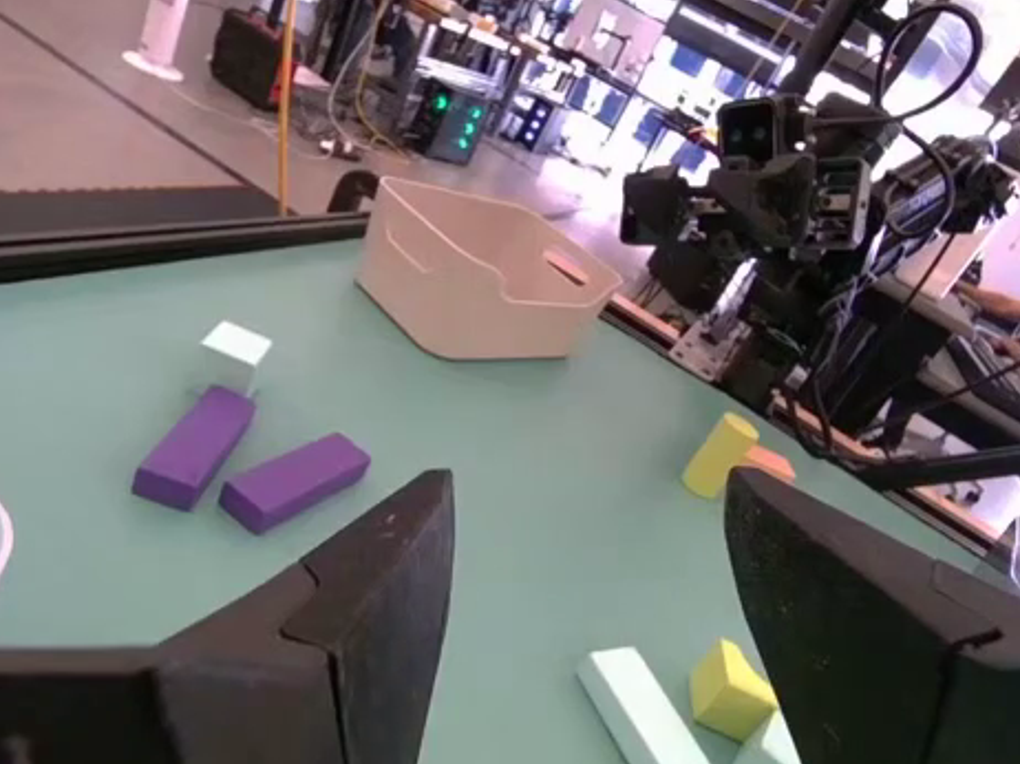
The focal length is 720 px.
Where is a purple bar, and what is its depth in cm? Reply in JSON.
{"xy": [175, 471], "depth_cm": 29.1}
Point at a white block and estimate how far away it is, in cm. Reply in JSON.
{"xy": [652, 734], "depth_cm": 28.8}
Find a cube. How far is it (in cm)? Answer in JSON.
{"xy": [736, 701], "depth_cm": 32.0}
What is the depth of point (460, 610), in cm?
31.7
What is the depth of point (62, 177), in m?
2.261
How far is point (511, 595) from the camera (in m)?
0.341
